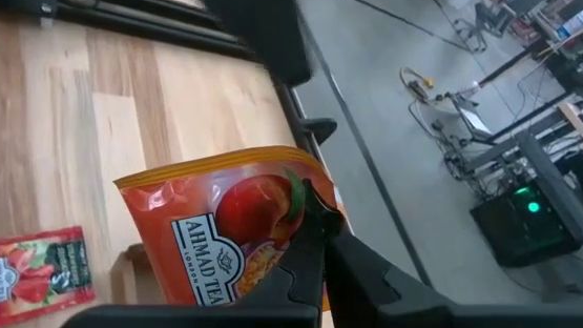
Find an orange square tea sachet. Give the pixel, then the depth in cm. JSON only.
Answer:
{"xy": [228, 237], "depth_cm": 10.7}

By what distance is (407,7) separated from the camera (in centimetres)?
415.3

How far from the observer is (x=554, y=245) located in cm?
210.4

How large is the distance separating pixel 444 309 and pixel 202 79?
48.6 cm

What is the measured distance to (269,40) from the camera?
0.11 m

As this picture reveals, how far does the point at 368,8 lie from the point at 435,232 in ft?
8.06

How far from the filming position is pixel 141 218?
0.10 m

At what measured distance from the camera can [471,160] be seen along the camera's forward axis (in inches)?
109.92

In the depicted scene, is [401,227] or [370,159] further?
[370,159]

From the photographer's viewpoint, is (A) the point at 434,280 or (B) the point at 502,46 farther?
(B) the point at 502,46

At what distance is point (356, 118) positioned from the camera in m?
2.35

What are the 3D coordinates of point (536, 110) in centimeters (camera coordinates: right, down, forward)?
(201.6, -43.7, 281.6)

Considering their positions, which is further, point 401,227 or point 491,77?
point 491,77

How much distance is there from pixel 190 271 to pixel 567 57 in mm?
3724

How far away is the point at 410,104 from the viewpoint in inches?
114.67

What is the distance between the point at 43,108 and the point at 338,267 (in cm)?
37.1

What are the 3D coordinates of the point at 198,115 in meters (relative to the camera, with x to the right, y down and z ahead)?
(-0.122, -0.063, 0.446)

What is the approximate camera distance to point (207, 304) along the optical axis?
11.0cm
